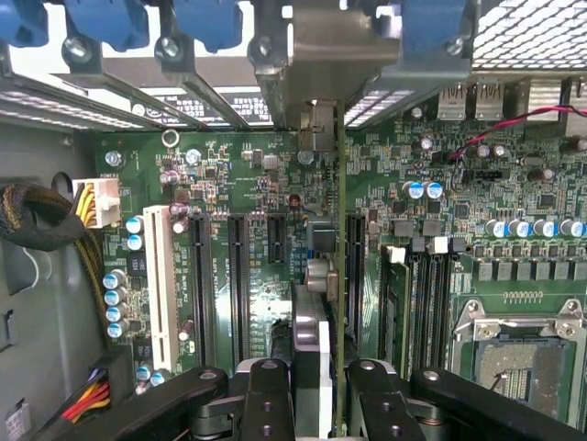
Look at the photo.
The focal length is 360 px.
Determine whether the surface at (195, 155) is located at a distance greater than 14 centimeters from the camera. Yes.
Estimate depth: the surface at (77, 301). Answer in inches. About 7 inches.
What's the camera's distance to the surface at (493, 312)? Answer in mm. It's 200 millimeters away.
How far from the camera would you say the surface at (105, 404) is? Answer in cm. That's 18 centimeters.
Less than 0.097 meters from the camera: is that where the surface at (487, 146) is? No.
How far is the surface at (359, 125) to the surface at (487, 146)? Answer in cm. Approximately 7 centimeters.
